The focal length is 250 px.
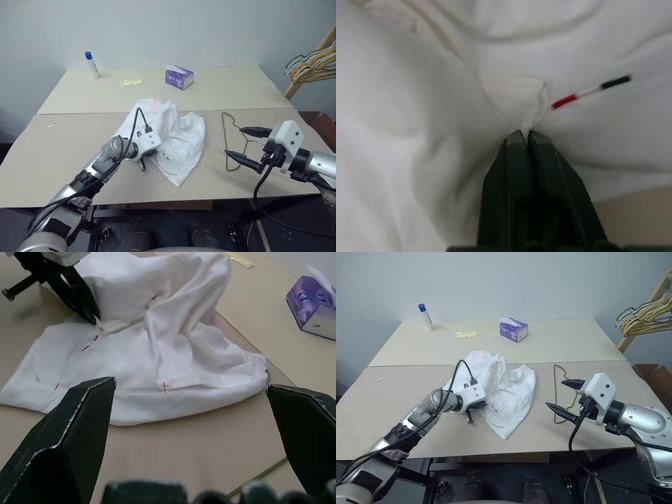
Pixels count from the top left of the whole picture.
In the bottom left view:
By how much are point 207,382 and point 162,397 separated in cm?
5.5

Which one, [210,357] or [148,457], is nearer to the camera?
[148,457]

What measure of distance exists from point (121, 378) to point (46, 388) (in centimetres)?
7.2

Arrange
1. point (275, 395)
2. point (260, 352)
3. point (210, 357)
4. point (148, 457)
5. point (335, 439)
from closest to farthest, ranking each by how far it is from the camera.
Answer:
point (335, 439)
point (275, 395)
point (148, 457)
point (210, 357)
point (260, 352)

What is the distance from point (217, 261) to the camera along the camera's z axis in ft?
0.947

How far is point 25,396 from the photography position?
230mm

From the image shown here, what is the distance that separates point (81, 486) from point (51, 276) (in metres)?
0.266

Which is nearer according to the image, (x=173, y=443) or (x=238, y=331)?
(x=173, y=443)

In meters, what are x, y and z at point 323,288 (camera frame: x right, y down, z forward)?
(0.300, -0.172, 0.459)

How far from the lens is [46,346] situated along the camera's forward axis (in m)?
0.274

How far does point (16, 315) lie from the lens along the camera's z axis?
0.288 metres

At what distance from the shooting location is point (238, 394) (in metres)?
0.287

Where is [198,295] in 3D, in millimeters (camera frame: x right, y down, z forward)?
(35, -95, 281)

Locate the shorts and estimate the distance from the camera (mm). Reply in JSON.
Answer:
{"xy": [166, 347], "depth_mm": 274}

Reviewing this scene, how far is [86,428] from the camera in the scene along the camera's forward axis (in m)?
0.070

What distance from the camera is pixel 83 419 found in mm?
67

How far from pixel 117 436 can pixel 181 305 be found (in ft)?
0.515

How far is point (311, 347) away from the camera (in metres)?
0.442
